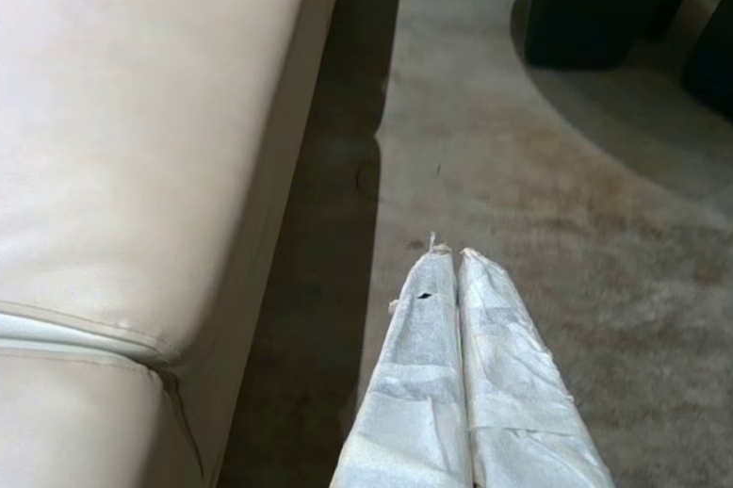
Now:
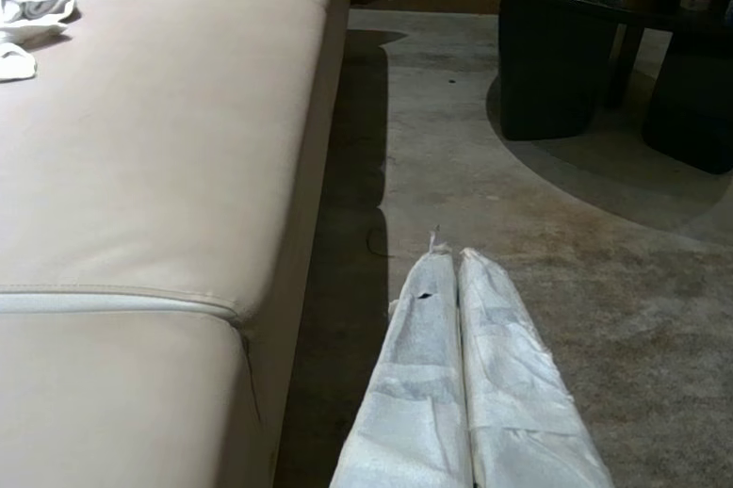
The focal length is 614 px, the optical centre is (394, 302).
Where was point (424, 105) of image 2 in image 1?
[440, 10]
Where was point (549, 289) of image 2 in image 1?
[554, 259]
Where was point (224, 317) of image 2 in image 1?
[142, 358]
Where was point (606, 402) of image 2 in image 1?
[599, 402]
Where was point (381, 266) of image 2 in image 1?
[369, 211]
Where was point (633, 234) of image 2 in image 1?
[655, 200]
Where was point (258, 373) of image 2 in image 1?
[193, 405]
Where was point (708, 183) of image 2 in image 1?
out of view
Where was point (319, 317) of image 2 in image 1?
[293, 267]
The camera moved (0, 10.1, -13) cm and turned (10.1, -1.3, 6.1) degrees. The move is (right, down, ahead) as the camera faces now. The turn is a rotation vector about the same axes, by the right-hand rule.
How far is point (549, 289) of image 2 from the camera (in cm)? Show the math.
Match in image 1: (554, 259)
Lens distortion: small
Without the rotation = (554, 259) rotated by (-10.1, 1.3, -6.1) degrees = (569, 350)
Disparity in y = 350 - 289 = 61 px
Pixels from centre = 350 - 302 = 48 px
Depth = (focal length * move down - pixels from centre * move ahead) / disparity = (614 * 10.1 - 48 * (-13)) / 61 = (6201.4 - (-624)) / 61 = 6825.4 / 61 = 111.9 cm
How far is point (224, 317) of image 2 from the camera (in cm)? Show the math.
Match in image 1: (142, 358)
Lens distortion: small
Without the rotation = (142, 358) rotated by (-10.1, 1.3, -6.1) degrees = (163, 496)
Disparity in y = 496 - 317 = 179 px
Pixels from centre = 496 - 302 = 194 px
Depth = (focal length * move down - pixels from centre * move ahead) / disparity = (614 * 10.1 - 194 * (-13)) / 179 = (6201.4 - (-2522)) / 179 = 8723.4 / 179 = 48.7 cm
